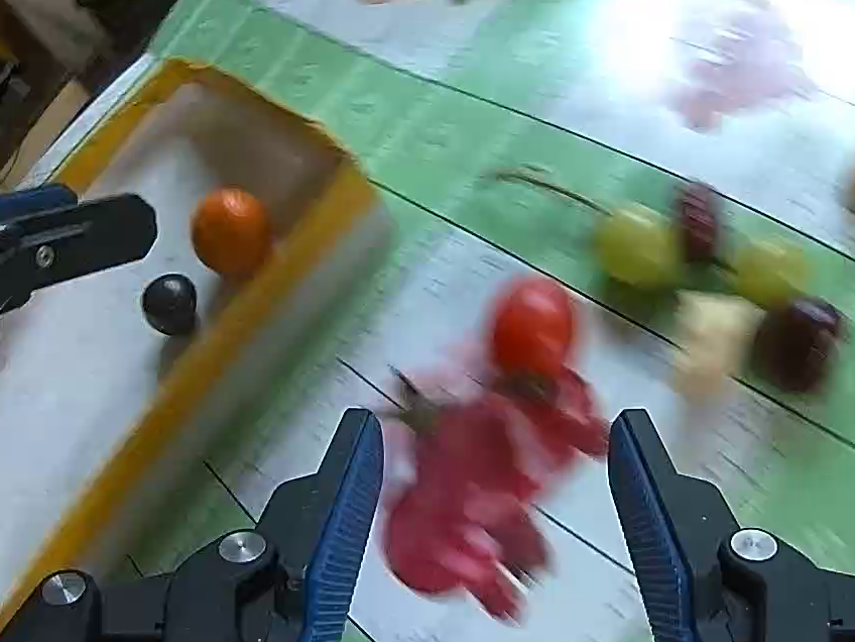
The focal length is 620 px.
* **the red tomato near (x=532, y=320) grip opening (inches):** 1.0
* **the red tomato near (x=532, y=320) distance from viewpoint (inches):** 7.5
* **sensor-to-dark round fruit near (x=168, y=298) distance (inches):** 9.5
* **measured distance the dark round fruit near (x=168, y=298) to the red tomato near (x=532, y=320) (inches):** 6.3
